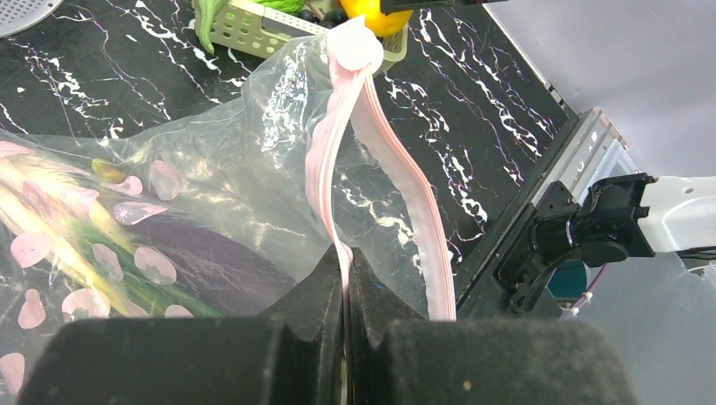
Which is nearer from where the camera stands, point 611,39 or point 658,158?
point 611,39

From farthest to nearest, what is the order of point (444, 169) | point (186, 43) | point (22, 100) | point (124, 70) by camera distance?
point (444, 169) → point (186, 43) → point (124, 70) → point (22, 100)

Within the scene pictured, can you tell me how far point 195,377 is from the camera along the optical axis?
30 millimetres

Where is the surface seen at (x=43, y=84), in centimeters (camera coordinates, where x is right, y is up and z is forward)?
(-26.9, 10.1, 31.5)

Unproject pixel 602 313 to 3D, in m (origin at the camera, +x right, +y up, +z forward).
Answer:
(0.354, -0.160, 0.543)

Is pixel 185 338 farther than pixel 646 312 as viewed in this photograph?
No

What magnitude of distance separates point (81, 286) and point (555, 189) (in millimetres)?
575

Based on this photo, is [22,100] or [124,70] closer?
[22,100]

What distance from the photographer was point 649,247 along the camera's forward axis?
383 millimetres

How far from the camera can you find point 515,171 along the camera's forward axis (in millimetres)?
535

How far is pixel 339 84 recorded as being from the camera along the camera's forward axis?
0.443 ft

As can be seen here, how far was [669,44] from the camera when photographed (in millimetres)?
527

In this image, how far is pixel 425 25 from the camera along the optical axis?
525 mm

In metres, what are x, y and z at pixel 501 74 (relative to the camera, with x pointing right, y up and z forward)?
(0.216, 0.193, 0.571)

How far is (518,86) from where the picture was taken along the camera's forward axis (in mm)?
582

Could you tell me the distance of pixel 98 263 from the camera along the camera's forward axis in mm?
287

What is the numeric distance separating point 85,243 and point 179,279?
7.8 cm

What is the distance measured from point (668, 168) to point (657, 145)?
0.050 metres

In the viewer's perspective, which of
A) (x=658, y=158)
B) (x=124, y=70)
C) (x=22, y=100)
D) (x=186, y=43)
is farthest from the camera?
(x=658, y=158)

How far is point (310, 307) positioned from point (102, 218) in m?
0.273

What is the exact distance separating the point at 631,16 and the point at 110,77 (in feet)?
2.150

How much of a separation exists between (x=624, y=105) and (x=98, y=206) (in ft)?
2.408

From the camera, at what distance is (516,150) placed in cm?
54.5
